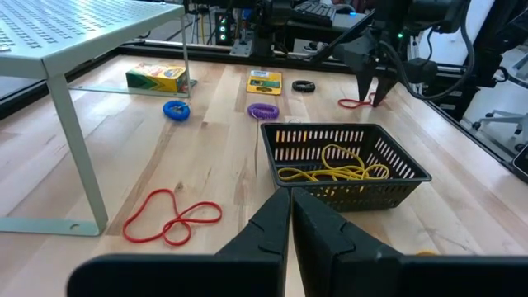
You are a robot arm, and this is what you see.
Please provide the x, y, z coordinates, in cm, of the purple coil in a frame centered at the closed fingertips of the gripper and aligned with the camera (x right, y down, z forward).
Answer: -1.6, -8.7, 35.3
